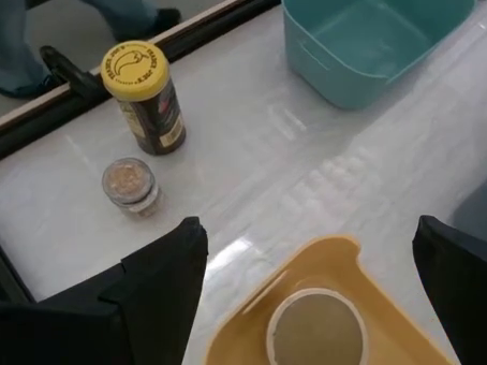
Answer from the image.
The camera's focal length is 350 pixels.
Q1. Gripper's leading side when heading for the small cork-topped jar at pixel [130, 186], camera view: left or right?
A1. Left

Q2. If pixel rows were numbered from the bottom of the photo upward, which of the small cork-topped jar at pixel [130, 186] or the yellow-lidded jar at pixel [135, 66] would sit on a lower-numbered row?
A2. The small cork-topped jar

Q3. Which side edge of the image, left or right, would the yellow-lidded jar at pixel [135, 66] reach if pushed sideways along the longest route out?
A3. Right

